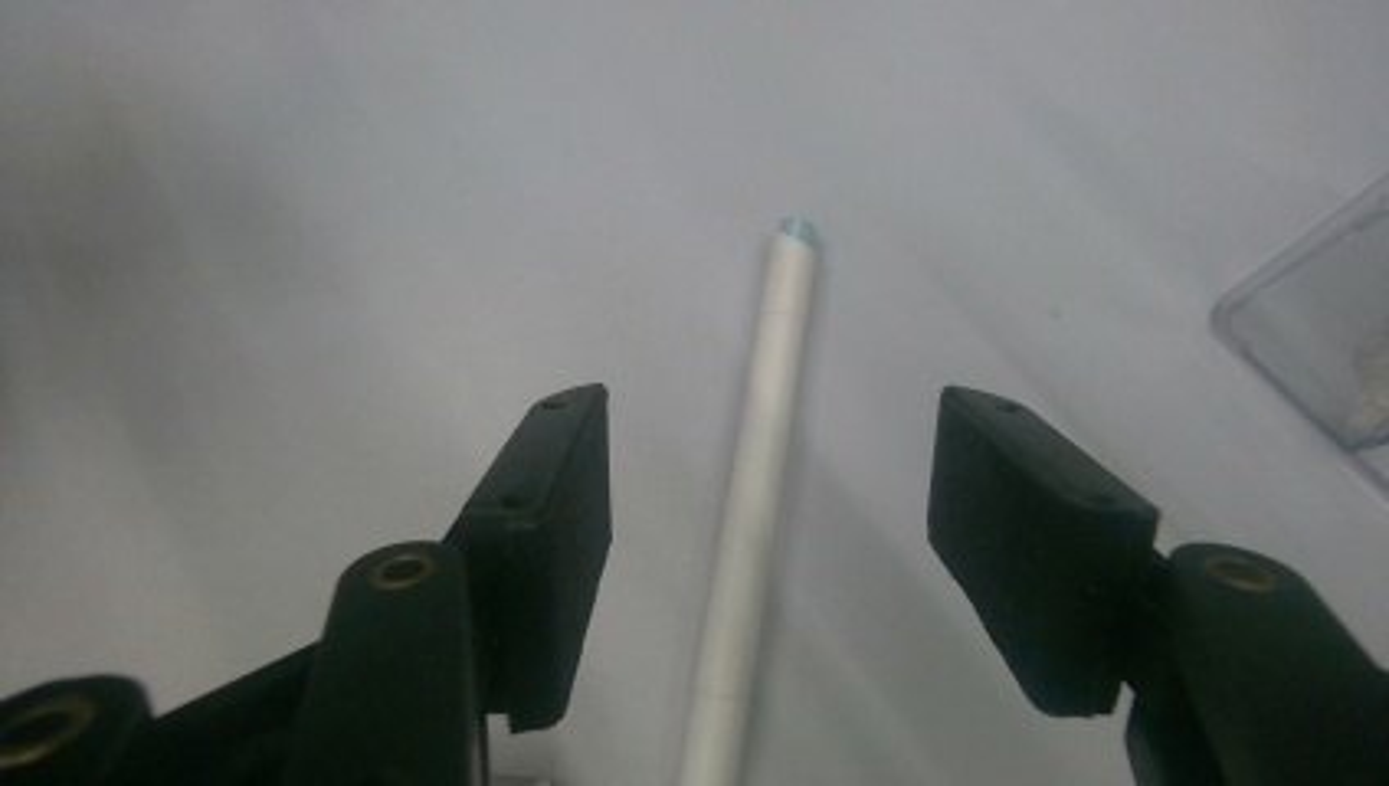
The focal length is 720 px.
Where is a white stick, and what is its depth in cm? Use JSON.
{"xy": [755, 492], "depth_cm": 17.6}
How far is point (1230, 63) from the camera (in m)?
0.200
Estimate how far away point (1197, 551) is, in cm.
6.9
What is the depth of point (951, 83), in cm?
20.9
